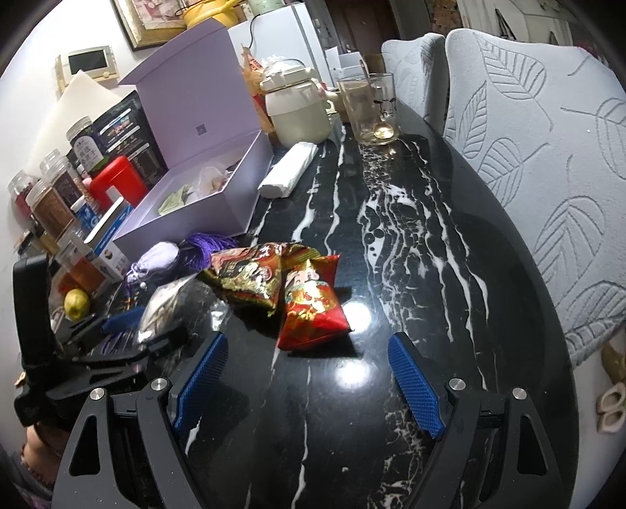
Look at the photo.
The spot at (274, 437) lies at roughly twelve centimetres from the camera.
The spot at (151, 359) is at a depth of fourteen centimetres.
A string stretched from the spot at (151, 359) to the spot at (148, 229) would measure nineteen centimetres.
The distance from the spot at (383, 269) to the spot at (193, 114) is forty-two centimetres.
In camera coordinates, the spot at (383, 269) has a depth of eighteen centimetres.
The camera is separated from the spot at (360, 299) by seventeen centimetres.
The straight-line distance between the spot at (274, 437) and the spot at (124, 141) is fifty-six centimetres.
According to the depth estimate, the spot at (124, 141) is thirty-four centimetres from the camera.
